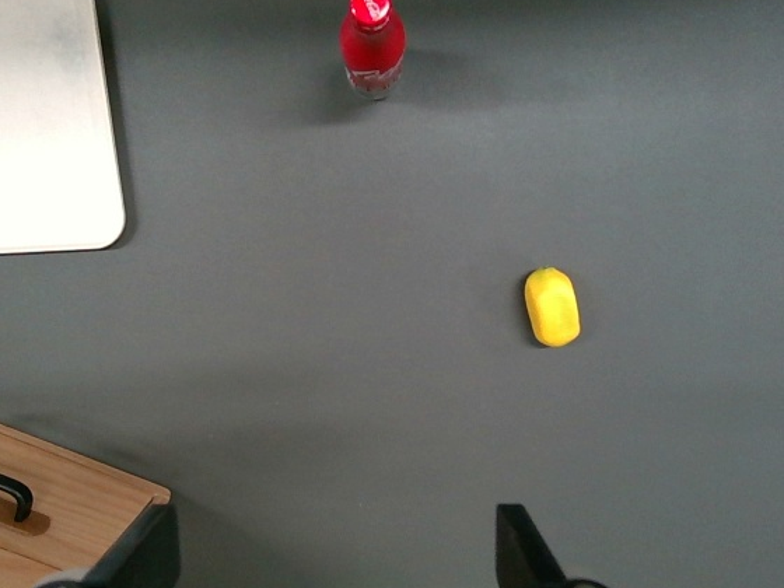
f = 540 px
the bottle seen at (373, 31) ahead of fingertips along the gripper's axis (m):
0.255
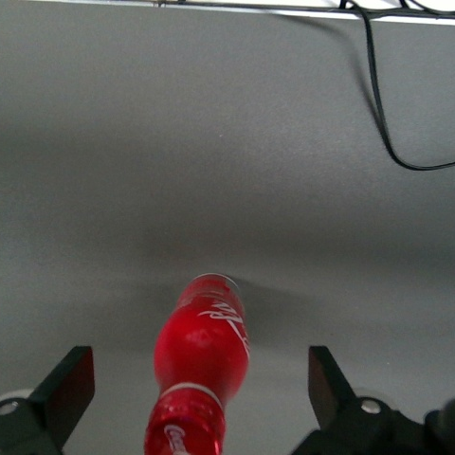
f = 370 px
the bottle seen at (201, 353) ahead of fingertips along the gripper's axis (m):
0.008
